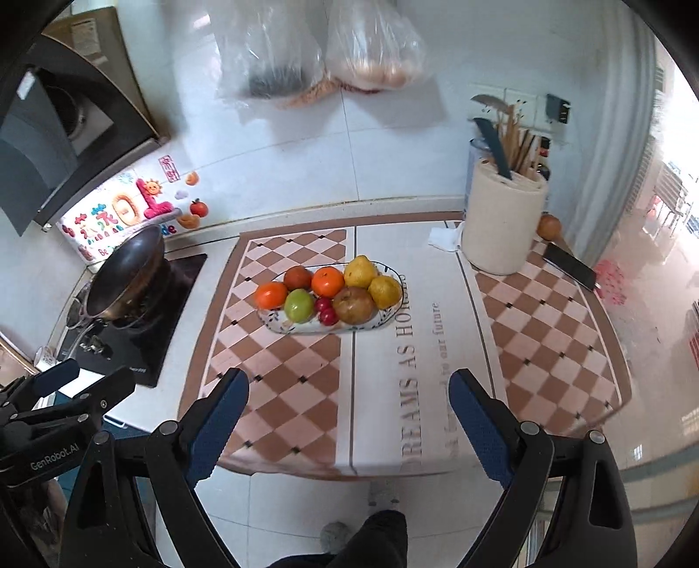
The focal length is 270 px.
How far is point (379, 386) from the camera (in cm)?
40.2
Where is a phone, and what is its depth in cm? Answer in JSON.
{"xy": [554, 255], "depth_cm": 49.3}
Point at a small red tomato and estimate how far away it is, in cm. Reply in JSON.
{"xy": [328, 318], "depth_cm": 45.9}
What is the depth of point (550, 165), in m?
0.486
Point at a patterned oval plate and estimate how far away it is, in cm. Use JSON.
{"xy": [275, 320], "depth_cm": 49.3}
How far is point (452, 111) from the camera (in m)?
0.441
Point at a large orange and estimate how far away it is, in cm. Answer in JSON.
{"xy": [328, 281], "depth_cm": 48.3}
